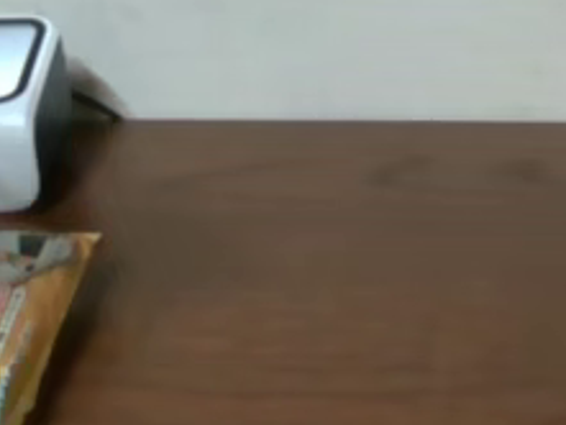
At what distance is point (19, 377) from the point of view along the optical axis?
321mm

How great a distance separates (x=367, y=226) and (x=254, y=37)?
7.32 inches

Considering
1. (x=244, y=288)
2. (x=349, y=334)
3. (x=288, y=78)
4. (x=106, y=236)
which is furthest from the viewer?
(x=288, y=78)

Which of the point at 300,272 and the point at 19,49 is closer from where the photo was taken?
the point at 300,272

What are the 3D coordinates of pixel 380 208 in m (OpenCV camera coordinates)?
(0.059, -0.002, 0.493)

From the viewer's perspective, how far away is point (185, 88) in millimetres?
614

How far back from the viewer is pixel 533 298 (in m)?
0.40

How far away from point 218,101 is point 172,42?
52 mm

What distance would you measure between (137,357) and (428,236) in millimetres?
174

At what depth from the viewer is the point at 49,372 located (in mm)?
378

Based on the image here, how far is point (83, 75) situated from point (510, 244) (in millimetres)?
339

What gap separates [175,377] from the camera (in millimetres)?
369

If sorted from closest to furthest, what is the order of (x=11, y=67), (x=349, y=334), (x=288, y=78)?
(x=349, y=334), (x=11, y=67), (x=288, y=78)

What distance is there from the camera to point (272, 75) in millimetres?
601

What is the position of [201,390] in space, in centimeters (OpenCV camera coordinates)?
(-3.4, 7.7, 35.9)

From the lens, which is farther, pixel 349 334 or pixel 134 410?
pixel 349 334

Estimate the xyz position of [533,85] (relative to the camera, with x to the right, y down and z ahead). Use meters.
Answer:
(0.179, -0.090, 0.580)

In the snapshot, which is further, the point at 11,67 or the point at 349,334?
the point at 11,67

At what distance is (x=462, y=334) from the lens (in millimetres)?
380

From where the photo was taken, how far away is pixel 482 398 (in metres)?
0.34

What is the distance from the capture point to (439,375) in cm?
35.7

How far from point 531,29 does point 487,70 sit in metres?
0.04

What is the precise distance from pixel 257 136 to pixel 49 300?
0.27 meters
